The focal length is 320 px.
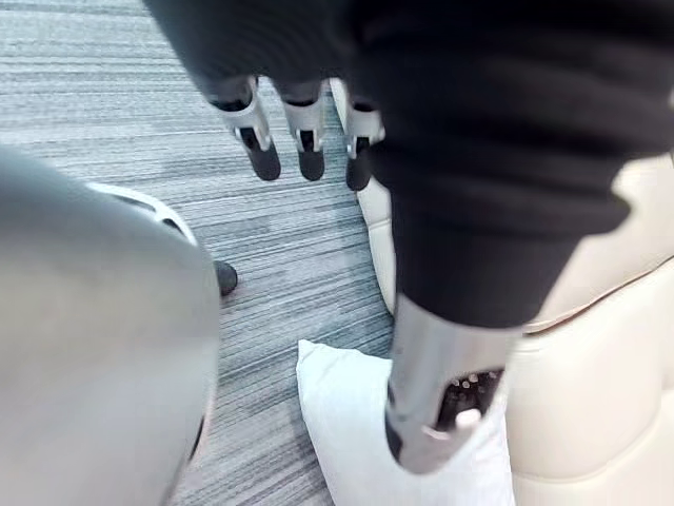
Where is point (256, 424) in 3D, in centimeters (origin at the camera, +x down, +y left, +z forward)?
(28.1, 15.6, 55.5)

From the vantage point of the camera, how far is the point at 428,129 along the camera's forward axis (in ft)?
0.16

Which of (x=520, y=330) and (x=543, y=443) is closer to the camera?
(x=520, y=330)

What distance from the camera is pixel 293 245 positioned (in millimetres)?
616

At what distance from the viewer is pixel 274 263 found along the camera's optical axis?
59.7cm

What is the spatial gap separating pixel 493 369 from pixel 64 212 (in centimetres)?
12.8

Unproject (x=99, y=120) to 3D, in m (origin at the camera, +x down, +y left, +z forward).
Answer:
(-0.221, 0.383, 0.493)

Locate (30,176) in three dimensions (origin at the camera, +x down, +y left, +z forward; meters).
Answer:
(-0.026, 0.094, 0.094)

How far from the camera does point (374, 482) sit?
0.46m

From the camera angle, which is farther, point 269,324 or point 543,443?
point 269,324

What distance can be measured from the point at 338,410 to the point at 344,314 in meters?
0.20

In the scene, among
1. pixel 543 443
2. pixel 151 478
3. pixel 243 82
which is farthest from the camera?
pixel 543 443

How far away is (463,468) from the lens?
0.35 meters

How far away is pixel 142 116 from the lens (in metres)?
0.52

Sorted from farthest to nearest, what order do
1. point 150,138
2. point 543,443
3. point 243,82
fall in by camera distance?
1. point 150,138
2. point 543,443
3. point 243,82

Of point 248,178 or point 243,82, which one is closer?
point 243,82

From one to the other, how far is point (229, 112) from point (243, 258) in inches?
18.97

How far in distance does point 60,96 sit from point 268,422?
0.61 metres

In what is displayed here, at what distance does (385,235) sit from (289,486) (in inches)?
19.21

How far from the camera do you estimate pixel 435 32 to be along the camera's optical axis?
0.04m

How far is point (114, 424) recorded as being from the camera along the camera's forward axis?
10.5cm

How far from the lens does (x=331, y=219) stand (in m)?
0.66
